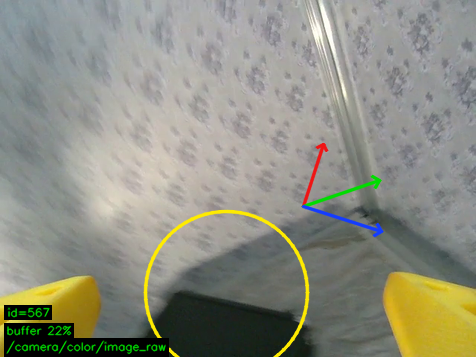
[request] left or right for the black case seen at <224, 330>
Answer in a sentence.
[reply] Relative to my fingers, the black case seen at <224, 330> is on my left.
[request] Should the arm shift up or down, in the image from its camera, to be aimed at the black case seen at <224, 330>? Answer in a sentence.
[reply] For the fingers to point right at the black case seen at <224, 330>, the wrist-cam view says move down.
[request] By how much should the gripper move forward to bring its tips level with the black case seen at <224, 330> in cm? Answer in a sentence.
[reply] In the pointing direction, the distance still to close between the jaws and the black case seen at <224, 330> is 23.0 cm.
